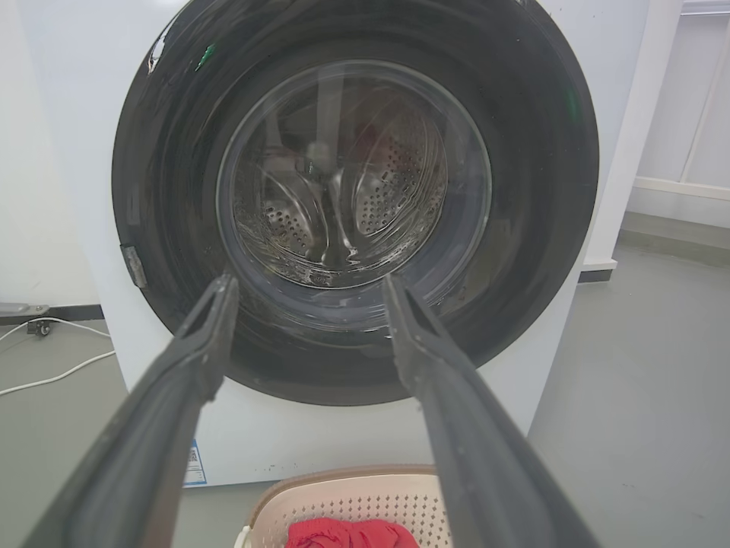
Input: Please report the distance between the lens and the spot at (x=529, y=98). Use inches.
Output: Looks like 14.2 in.
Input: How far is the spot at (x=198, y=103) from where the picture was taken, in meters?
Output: Roughly 0.321 m from the viewpoint.
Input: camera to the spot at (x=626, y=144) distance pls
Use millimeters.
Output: The camera is 1128 mm from the spot at (x=626, y=144).
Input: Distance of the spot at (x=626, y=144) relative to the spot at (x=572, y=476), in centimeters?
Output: approx 92.9 cm
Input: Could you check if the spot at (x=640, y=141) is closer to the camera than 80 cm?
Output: No
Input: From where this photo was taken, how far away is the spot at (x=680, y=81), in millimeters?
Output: Approximately 1384 mm.
